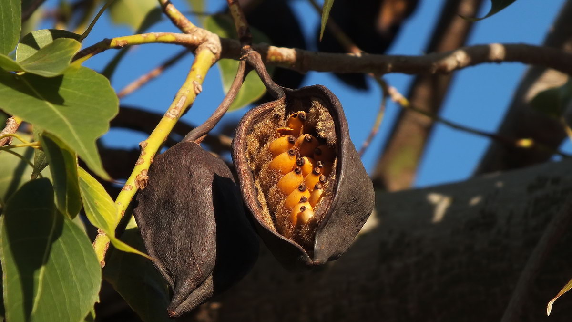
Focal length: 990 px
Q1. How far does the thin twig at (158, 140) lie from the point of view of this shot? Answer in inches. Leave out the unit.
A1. 11.6

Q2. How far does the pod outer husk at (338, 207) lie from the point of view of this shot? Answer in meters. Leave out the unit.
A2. 0.282

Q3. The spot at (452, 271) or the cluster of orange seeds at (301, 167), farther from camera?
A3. spot at (452, 271)

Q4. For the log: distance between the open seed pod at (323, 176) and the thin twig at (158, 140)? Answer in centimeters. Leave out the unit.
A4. 5.0

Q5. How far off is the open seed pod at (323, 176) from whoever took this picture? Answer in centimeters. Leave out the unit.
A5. 30.0

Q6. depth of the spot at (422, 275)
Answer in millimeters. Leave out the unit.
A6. 429

